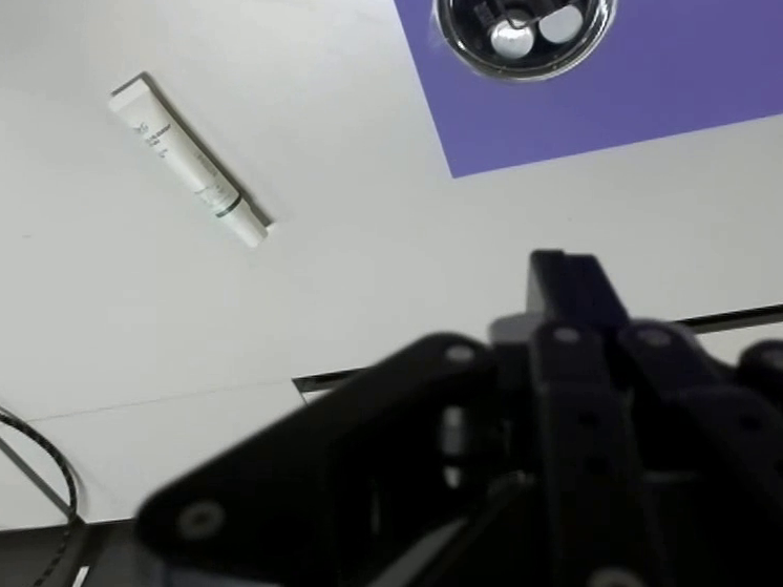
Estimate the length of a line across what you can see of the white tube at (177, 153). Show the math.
Physical size ≈ 14.2 cm
Endpoints: (122, 87), (254, 246)
Apparent size = sqrt((254 - 122)^2 + (246 - 87)^2) = 207 px
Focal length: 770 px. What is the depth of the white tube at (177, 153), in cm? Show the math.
Depth = focal length * physical size / apparent size = 770 * 14.2 / 207 = 52.8 cm
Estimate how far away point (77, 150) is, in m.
0.552
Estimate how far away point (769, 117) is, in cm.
49.5
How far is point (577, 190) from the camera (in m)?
0.543
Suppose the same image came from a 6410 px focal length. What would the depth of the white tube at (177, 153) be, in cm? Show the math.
Depth = focal length * physical size / apparent size = 6410 * 14.2 / 207 = 439.7 cm
